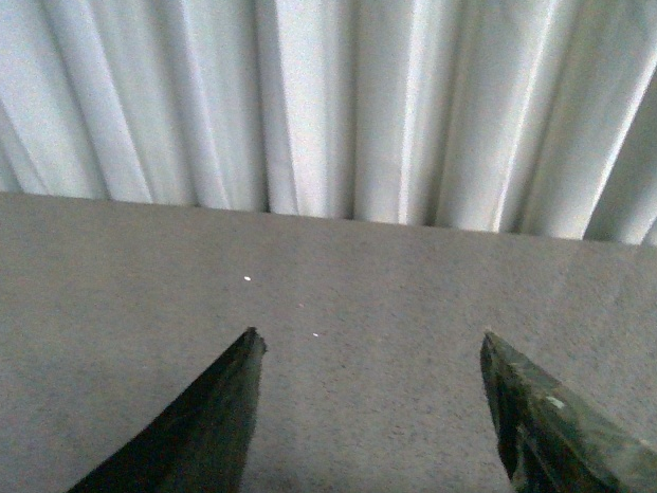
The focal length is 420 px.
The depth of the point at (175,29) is 522 millimetres.
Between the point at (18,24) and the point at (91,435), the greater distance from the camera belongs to the point at (18,24).
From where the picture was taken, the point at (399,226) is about 671 millimetres away.
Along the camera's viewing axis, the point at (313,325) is 469 millimetres out.
